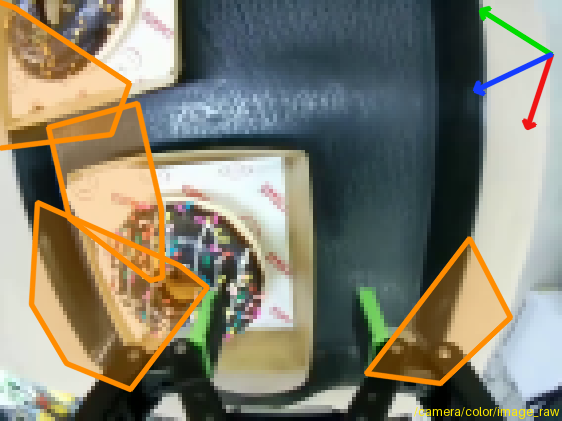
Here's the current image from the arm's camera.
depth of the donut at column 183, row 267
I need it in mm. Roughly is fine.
156

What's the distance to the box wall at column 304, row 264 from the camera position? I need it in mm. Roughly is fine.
182

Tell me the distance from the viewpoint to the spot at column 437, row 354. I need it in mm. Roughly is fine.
90

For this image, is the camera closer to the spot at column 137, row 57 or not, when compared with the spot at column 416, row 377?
no

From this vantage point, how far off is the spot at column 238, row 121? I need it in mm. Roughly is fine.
167

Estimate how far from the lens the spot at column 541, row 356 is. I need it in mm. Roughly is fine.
1070

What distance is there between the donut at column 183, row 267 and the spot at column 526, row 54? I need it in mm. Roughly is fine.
248

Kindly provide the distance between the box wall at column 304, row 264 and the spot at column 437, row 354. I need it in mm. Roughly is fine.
102

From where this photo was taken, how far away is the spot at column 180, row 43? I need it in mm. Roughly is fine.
149

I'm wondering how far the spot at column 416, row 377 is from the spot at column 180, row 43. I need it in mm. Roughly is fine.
187

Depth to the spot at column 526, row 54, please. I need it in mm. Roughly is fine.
146

